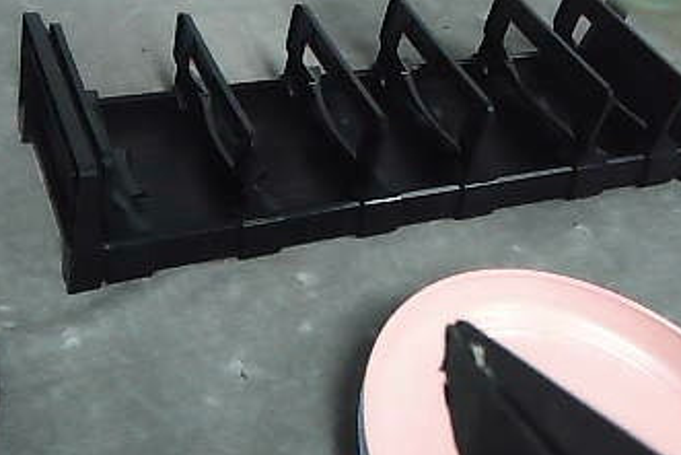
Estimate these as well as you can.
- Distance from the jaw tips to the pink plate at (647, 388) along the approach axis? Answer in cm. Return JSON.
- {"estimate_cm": 27.0}
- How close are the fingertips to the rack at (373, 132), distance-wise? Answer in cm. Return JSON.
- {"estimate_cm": 34.7}
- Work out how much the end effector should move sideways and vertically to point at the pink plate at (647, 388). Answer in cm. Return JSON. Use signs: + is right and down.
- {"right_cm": 20.0, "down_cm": 19.9}
